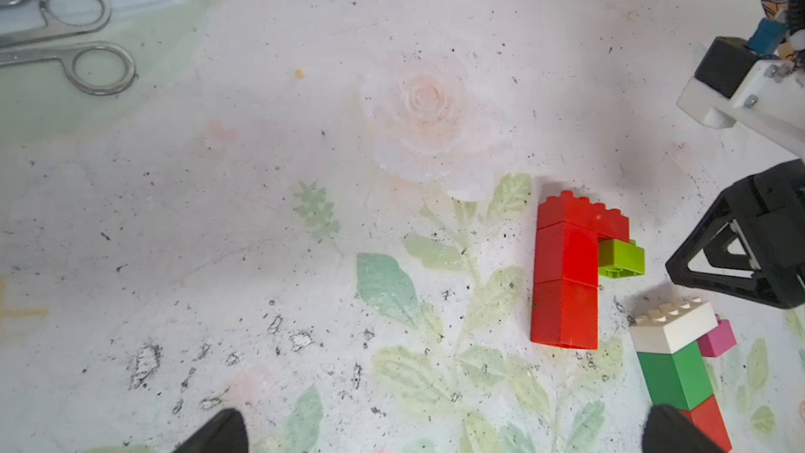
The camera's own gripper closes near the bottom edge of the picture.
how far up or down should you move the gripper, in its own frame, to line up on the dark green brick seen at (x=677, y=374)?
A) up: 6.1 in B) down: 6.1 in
B) down: 6.1 in

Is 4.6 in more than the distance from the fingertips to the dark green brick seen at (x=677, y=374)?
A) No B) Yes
A) No

